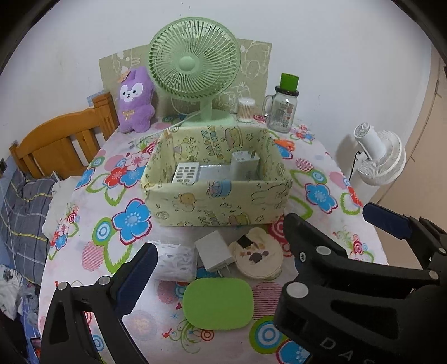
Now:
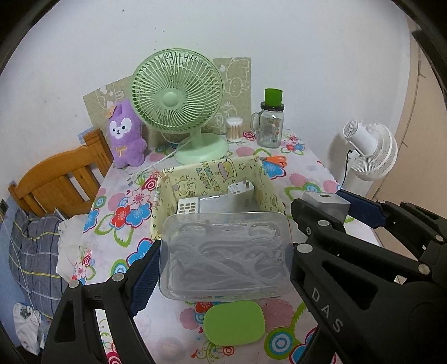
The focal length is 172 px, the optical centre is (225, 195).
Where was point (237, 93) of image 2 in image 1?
[253, 76]
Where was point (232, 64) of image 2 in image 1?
[252, 46]
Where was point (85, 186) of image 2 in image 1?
[86, 149]
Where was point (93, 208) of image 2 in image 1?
[89, 167]
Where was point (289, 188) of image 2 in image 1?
[294, 171]
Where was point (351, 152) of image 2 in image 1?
[359, 153]
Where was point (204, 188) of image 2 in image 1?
[207, 154]
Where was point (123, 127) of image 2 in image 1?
[134, 91]
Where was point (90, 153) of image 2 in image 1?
[97, 115]
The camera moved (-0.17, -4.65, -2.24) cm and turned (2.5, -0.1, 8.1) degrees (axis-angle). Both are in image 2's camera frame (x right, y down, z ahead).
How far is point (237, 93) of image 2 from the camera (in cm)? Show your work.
Match in image 1: (253, 76)
Lens distortion: too large to triangulate
Depth by eye: about 52.5 cm
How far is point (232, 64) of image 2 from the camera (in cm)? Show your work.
Match in image 1: (252, 46)
Lens distortion: too large to triangulate
Depth by eye: about 44.6 cm
